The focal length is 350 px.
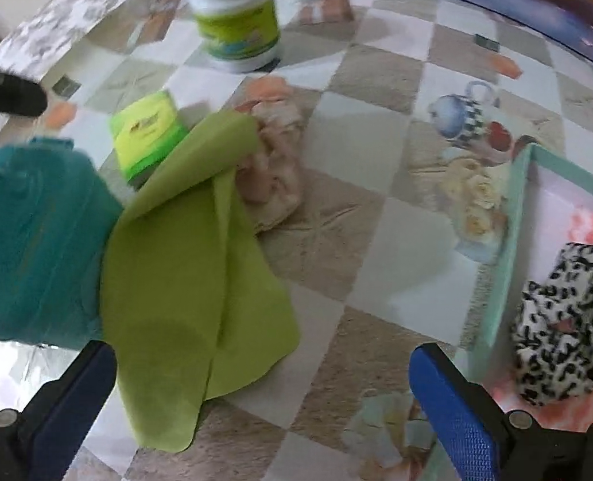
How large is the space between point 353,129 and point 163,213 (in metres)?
0.132

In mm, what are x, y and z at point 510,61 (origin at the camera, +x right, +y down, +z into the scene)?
(195, -157, 243)

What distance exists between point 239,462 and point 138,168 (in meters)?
0.168

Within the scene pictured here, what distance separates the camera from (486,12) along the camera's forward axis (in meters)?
0.280

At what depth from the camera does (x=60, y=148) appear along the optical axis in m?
0.117

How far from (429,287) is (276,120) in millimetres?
124

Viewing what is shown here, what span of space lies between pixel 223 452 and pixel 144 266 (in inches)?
3.80

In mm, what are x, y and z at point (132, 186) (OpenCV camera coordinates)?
(-96, -32, 191)

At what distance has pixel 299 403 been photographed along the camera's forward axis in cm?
15.5

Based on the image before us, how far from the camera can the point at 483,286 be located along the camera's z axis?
171 mm

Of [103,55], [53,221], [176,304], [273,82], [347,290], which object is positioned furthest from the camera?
[103,55]

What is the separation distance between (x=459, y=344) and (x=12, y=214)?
0.208 metres

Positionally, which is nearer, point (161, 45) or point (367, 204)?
point (367, 204)

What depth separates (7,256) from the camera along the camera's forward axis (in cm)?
9.4

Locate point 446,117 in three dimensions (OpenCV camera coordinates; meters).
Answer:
(0.106, -0.084, 0.219)

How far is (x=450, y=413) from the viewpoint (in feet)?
0.263

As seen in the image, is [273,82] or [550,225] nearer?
[550,225]

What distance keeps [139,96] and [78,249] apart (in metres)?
0.183

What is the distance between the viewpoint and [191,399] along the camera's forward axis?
5.83 inches

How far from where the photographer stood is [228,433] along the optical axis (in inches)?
5.88

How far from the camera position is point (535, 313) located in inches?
5.23

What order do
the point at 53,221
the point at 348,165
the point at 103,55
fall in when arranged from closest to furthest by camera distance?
the point at 53,221
the point at 348,165
the point at 103,55

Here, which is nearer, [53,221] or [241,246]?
[53,221]
